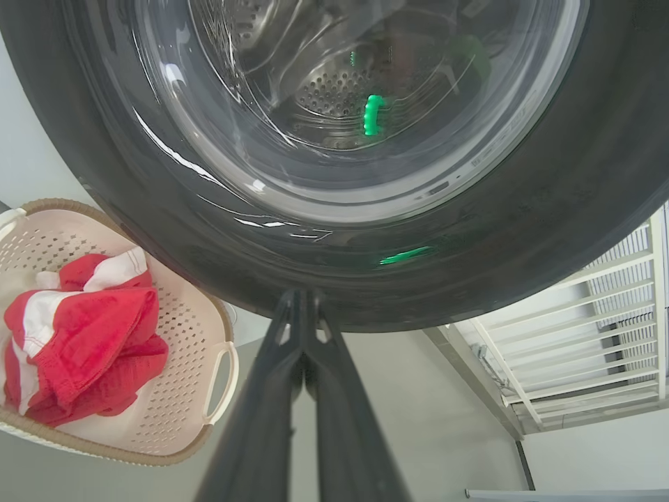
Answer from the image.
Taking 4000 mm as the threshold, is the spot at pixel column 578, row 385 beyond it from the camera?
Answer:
No.
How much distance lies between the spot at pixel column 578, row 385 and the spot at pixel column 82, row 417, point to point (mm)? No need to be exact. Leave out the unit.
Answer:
2476
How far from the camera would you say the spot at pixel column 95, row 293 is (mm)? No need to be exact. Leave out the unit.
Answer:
365
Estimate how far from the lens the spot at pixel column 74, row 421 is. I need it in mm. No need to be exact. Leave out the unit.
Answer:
384
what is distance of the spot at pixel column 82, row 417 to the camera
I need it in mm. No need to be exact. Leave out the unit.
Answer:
385
